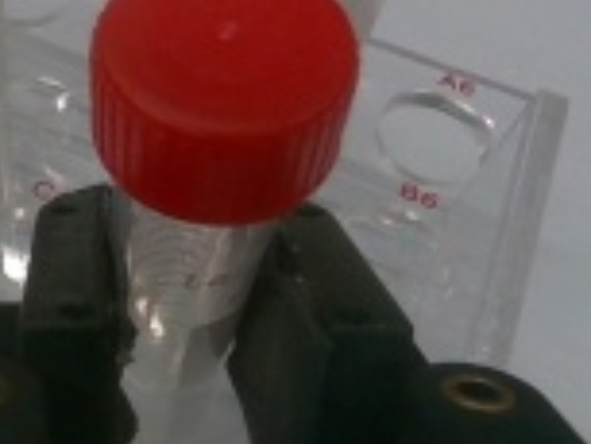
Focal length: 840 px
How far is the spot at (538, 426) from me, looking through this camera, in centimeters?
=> 7.3 cm.
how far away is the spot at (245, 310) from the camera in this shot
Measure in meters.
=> 0.092 m.
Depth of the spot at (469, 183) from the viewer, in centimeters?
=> 13.4 cm.
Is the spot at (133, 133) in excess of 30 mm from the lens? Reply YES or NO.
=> YES.
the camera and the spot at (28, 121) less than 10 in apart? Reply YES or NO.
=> YES.
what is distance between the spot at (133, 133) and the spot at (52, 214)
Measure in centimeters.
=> 5.1 cm.
